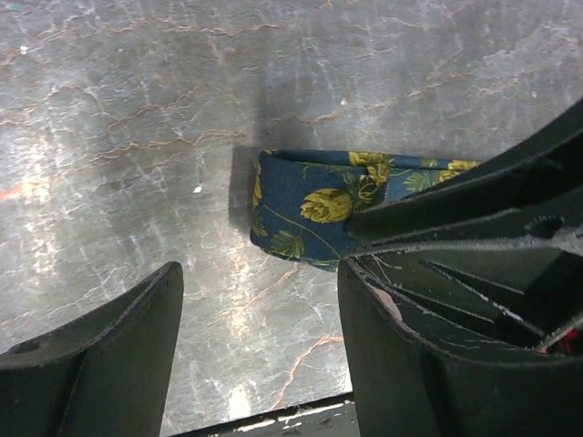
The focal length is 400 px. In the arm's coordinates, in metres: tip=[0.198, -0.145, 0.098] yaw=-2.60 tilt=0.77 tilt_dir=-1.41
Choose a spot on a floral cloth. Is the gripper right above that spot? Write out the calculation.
Floral cloth: at (315, 184)
Going straight down, the gripper lands at: (207, 224)
Error right in the image ≈ 0.048 m
Error up in the image ≈ 0.026 m
Image right, in the arm's axes = (cos(yaw), sin(yaw)) = (cos(-2.60), sin(-2.60)) = (-0.857, -0.516)
Image up, in the arm's axes = (-sin(yaw), cos(yaw)) = (0.516, -0.857)
Move = error right × image right + error up × image up = 0.048 × (-0.857, -0.516) + 0.026 × (0.516, -0.857) = (-0.028, -0.047) m
New position = tip + move = (0.198, -0.145) + (-0.028, -0.047) = (0.170, -0.192) m
Length of the move = √((-0.028)² + (-0.047)²) = 0.055 m
Lined up (within 0.02 m)? 0.055 ≥ 0.02, so no
